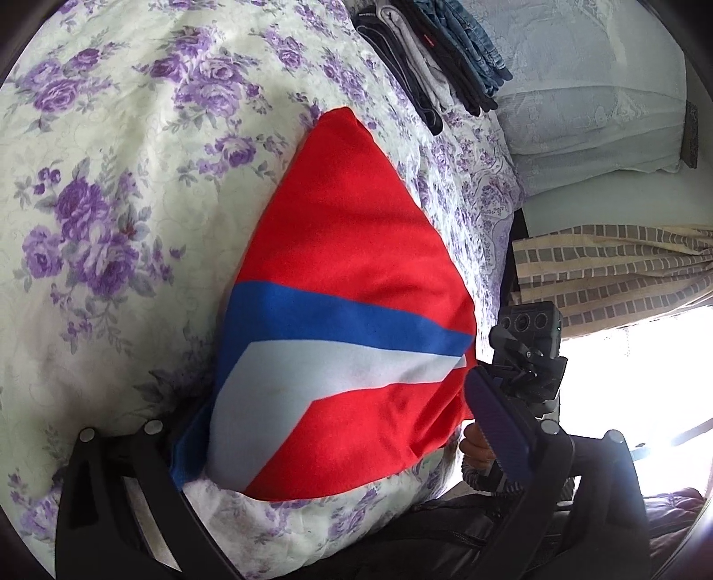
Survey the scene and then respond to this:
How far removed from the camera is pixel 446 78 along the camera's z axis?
0.333 metres

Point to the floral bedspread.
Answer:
(112, 178)

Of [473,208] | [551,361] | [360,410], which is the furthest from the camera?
[473,208]

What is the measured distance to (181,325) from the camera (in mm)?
79

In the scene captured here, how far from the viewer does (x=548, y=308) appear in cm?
24.7

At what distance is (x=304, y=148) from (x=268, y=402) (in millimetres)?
117

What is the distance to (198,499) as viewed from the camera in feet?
0.208

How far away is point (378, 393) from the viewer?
10.7 centimetres

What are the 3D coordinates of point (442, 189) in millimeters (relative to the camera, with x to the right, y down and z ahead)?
(148, -170, 411)

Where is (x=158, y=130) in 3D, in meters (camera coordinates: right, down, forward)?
(-0.076, -0.063, 0.072)

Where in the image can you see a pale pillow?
(589,112)

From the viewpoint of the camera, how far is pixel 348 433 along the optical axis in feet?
0.292

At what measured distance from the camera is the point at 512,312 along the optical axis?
29.7 centimetres

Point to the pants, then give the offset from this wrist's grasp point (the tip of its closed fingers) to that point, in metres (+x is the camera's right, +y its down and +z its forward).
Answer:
[394,60], offset (0.064, -0.395, 0.174)

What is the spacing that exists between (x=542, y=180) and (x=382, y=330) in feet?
3.579

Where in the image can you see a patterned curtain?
(623, 267)

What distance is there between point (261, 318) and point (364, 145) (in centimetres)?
10.4

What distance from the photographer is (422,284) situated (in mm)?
143

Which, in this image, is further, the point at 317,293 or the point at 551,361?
the point at 551,361
